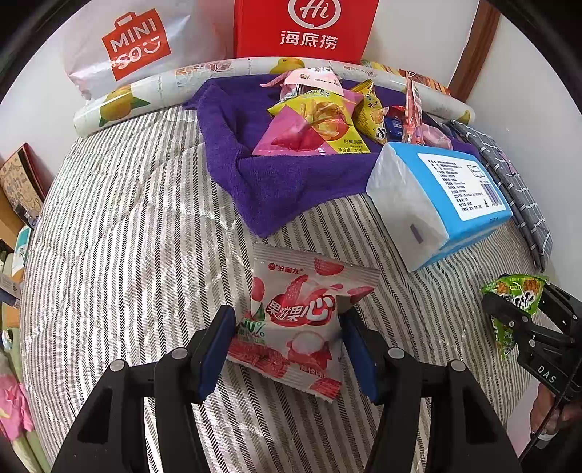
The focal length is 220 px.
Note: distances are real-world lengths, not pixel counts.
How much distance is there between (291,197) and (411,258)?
0.101 meters

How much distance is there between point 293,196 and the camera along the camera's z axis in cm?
15.5

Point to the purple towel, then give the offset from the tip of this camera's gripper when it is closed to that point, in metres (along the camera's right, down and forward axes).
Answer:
[291,178], offset (0.003, -0.085, 0.017)

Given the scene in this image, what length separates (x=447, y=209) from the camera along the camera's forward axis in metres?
0.117

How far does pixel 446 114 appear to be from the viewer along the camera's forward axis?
13.96 inches

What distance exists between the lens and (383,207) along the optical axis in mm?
170

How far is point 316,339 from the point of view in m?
0.105

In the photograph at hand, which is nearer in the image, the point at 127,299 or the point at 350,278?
the point at 350,278

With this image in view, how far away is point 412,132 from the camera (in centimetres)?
21.1

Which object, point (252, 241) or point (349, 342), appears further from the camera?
point (252, 241)

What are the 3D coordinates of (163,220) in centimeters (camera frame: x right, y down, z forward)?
(-9.7, -2.6, 15.6)

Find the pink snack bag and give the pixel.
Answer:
[294, 324]

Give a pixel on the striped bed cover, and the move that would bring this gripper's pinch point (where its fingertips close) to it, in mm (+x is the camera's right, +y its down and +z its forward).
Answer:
(127, 237), offset (-127, -48, 15)

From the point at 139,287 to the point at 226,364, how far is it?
0.080 m

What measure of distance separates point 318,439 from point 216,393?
67 mm

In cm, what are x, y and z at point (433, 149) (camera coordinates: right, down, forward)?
(12.8, -9.1, 15.0)

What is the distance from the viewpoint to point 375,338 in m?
0.084

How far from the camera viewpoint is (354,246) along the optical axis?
164 millimetres

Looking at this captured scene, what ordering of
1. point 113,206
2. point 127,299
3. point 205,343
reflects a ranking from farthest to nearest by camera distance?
point 113,206 → point 127,299 → point 205,343

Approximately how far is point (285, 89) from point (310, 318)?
0.243 metres
